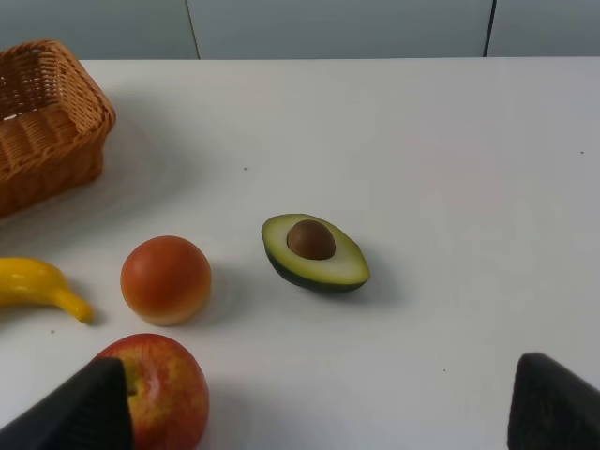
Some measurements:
In this image, the apple sits on the gripper's left.
The approach-axis offset between the TCP and the apple is 16.6 cm.
The gap between the jaw tips and the avocado is about 30.4 cm.
